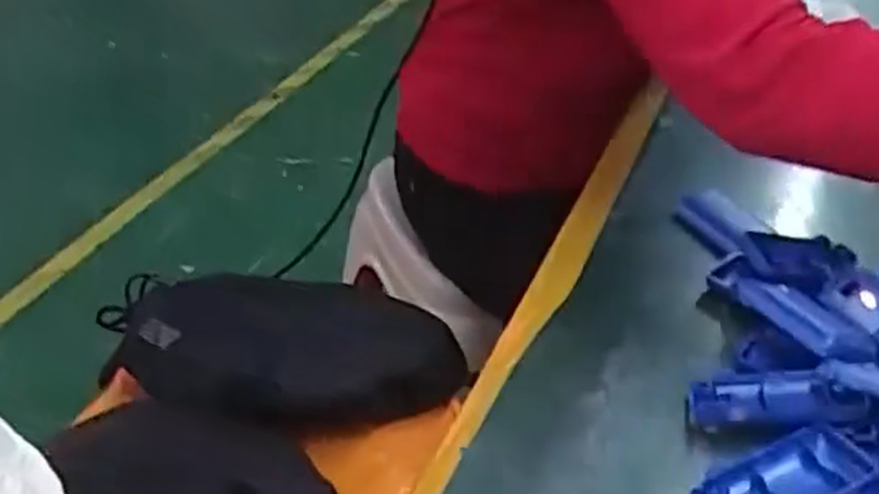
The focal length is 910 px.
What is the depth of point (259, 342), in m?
0.681
